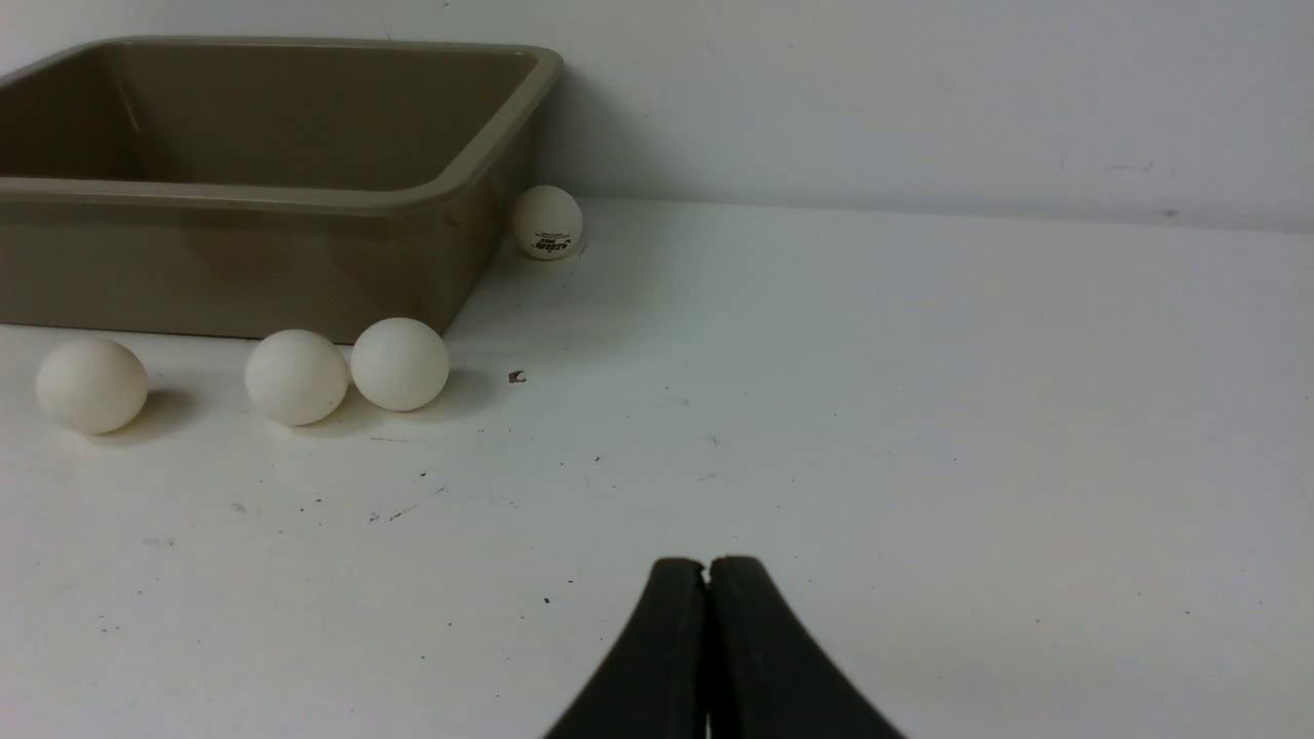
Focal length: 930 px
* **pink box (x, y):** Pink box not visible
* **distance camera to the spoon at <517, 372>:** Not in this picture
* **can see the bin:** Yes
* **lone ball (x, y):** <91, 385>
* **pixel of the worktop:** <924, 432>
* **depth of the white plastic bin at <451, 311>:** Can't see any white plastic bin
